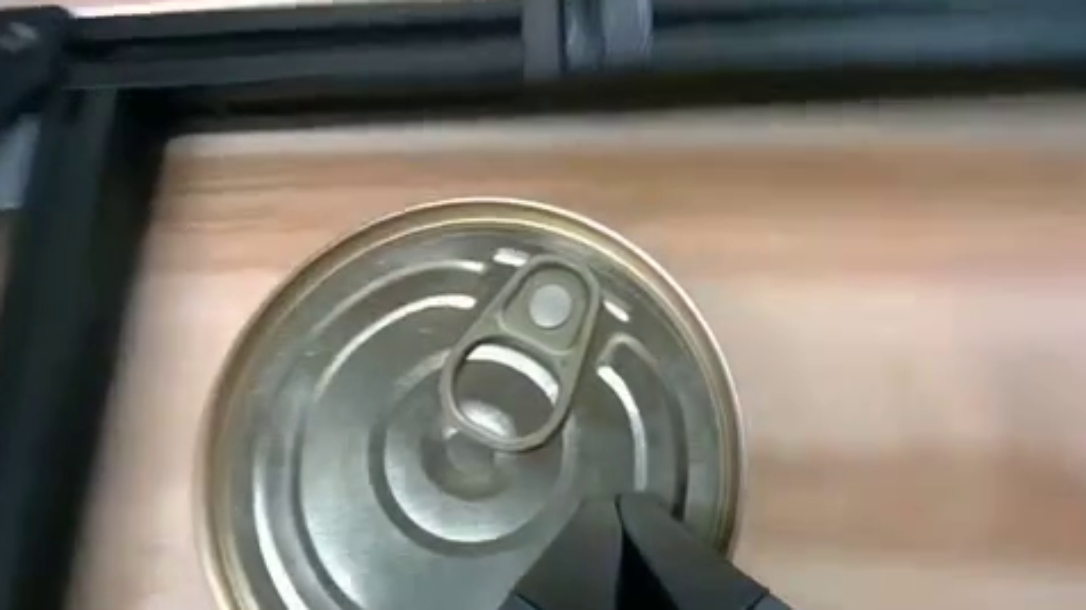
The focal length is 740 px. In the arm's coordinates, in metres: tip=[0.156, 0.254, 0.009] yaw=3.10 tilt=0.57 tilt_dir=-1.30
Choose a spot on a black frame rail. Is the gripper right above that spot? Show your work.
Black frame rail: pixel (347, 46)
Spot straight below the gripper: (636, 540)
Gap right in the image ≈ -0.056 m
Gap up in the image ≈ 0.100 m
Image right, in the arm's axes = (cos(yaw), sin(yaw)) = (cos(3.10), sin(3.10)) = (-0.999, 0.042)
Image up, in the arm's axes = (-sin(yaw), cos(yaw)) = (-0.042, -0.999)
Move = gap right × image right + gap up × image up = -0.056 × (-0.999, 0.042) + 0.100 × (-0.042, -0.999) = (0.052, -0.102) m
New position = tip + move = (0.156, 0.254) + (0.052, -0.102) = (0.208, 0.152) m
Distance to move = √(0.052² + (-0.102)²) = 0.114 m
Lined up (within 0.02 m)? 0.114 ≥ 0.02, so no
